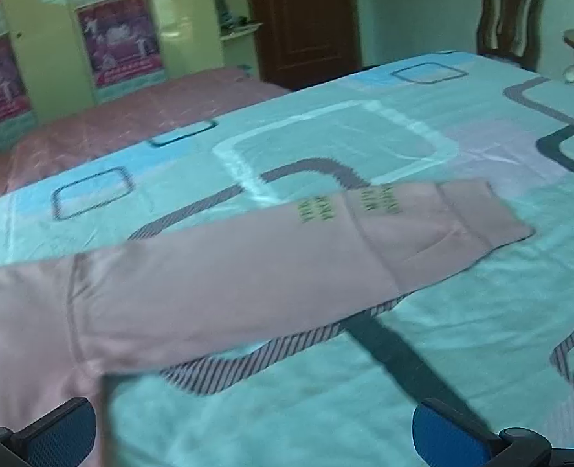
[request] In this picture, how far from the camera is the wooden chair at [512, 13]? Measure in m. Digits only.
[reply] 2.165
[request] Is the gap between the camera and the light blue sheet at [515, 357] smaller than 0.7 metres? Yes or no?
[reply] yes
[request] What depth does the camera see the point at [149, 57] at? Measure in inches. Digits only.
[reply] 97.7
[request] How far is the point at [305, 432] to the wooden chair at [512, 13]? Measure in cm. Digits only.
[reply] 257.5
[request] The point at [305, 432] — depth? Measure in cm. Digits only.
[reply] 27.2
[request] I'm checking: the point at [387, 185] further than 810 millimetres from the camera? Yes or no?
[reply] no
